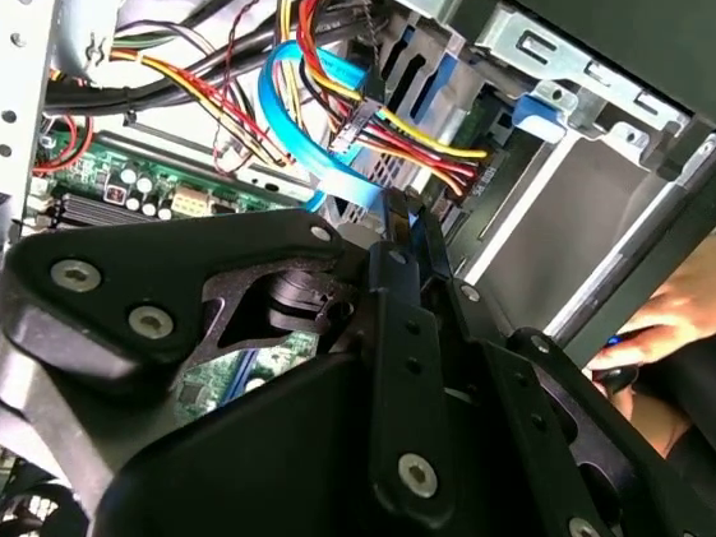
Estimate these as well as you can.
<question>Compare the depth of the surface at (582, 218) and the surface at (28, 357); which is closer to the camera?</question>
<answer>The surface at (28, 357)</answer>
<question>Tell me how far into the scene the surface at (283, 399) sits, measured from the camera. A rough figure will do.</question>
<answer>8 cm</answer>
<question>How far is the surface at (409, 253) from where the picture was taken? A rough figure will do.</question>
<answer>13 cm</answer>
